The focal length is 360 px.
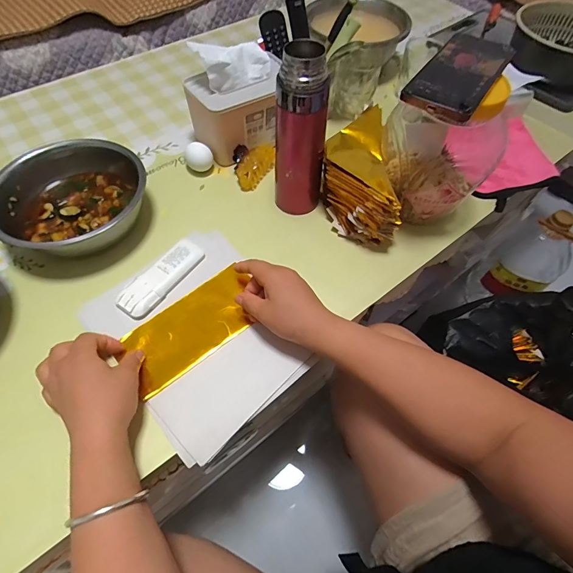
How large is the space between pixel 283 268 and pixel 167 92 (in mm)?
518

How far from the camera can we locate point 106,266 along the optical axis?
1.663 ft

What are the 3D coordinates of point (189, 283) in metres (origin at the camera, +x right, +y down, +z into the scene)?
(-0.127, -0.004, 0.470)

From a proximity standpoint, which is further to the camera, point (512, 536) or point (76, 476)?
point (512, 536)

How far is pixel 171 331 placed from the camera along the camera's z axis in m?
0.435

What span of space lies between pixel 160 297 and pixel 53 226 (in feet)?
0.676

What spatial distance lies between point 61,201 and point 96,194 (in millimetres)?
53

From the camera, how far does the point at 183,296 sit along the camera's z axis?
1.514 feet

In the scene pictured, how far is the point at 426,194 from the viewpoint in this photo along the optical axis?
46.0 cm

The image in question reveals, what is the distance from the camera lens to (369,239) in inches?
20.07

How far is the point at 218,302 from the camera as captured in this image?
45.9 cm

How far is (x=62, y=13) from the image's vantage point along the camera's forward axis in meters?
1.008

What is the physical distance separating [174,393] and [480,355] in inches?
27.00

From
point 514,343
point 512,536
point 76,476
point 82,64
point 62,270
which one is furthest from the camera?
point 82,64

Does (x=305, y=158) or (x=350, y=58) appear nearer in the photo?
(x=305, y=158)

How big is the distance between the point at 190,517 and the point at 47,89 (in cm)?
98.8

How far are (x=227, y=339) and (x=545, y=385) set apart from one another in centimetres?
76.8

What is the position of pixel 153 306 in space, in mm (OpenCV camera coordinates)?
(-166, 26, 448)

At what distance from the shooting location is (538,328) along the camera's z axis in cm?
78.7

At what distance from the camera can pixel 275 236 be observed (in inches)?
21.33

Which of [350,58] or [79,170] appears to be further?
[350,58]

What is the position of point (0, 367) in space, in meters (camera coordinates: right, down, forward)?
(-0.328, 0.092, 0.409)

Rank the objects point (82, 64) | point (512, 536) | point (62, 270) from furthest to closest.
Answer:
point (82, 64), point (62, 270), point (512, 536)
